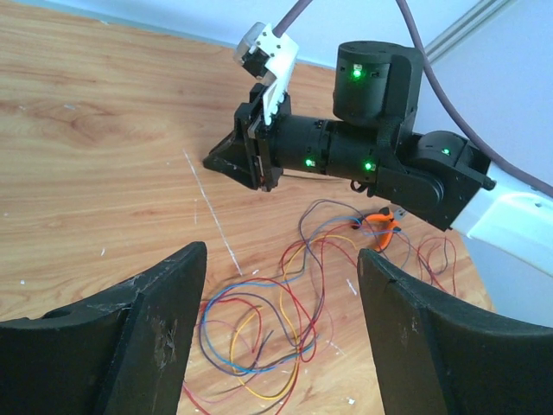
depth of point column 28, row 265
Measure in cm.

Roughly 28.0 centimeters.

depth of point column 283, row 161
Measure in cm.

Roughly 34.3 centimeters.

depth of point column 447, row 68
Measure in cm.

Roughly 77.0 centimeters.

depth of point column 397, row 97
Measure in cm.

Roughly 27.1 centimeters.

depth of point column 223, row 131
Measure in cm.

Roughly 45.8 centimeters.

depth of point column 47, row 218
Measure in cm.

Roughly 30.1 centimeters.

